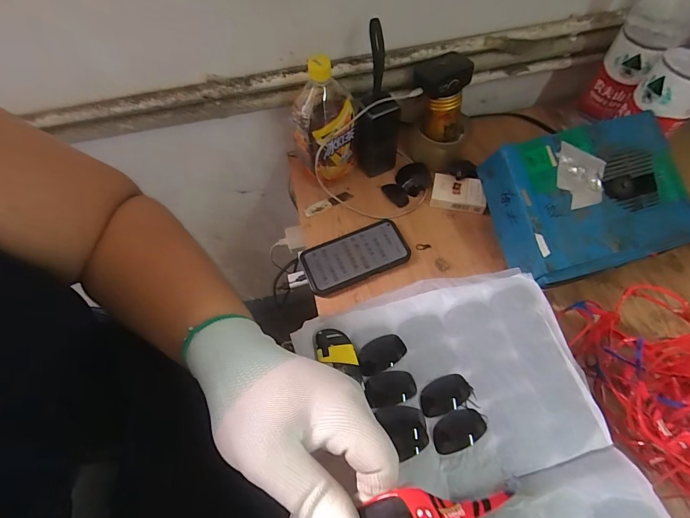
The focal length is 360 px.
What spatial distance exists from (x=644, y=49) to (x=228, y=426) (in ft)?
2.434

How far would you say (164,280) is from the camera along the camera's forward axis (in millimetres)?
279

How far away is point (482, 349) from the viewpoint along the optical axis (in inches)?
14.90

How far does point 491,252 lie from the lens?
576 millimetres

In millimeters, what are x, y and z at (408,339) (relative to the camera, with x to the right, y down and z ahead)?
(70, 89, 386)

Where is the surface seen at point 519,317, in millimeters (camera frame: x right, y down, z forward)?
(196, 67, 393)

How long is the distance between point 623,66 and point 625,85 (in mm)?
29

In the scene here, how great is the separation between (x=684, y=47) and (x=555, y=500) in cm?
63.0

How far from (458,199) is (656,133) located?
275 mm

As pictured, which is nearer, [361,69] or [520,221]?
[520,221]

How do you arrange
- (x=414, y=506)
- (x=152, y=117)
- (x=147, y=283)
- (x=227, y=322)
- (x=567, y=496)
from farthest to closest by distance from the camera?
(x=152, y=117), (x=567, y=496), (x=147, y=283), (x=227, y=322), (x=414, y=506)

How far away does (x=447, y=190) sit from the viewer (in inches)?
24.04

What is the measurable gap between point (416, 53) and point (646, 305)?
1.684 ft

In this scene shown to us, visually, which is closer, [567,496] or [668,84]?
[567,496]

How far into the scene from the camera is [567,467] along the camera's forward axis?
329 mm

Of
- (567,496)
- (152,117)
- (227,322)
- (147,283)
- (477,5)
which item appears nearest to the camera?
(227,322)

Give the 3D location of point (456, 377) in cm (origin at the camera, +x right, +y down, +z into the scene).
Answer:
(11.9, 12.7, 37.2)

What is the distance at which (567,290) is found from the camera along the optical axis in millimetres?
531

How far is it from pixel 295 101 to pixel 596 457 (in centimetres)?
58.7

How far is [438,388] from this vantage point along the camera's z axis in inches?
14.83

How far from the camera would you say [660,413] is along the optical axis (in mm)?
340

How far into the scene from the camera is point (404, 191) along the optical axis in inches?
25.64

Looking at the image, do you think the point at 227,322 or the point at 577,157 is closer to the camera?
the point at 227,322
